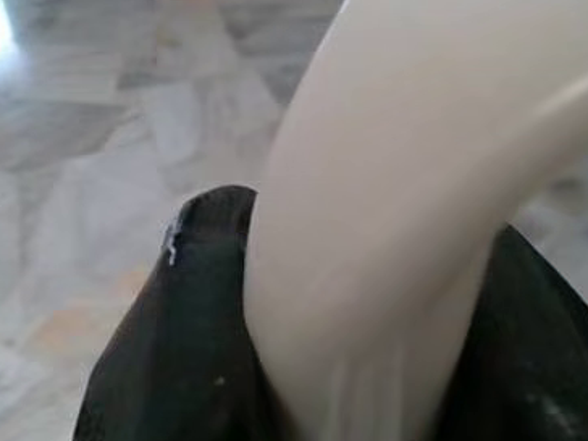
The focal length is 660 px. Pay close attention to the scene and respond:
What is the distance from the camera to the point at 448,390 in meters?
0.067

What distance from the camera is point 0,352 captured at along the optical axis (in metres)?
1.015

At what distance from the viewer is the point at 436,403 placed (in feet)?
0.218

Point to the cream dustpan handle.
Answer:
(470, 54)

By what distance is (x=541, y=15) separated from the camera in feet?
0.217

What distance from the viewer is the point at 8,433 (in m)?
0.906

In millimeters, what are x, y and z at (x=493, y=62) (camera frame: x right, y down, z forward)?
(20, -16, 68)

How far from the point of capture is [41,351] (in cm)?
101.3

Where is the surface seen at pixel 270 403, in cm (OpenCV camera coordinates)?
(-0.2, 1.8, 6.3)

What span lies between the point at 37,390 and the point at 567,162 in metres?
1.011

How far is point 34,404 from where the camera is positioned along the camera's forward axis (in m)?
0.938

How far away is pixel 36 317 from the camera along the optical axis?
1.071 meters
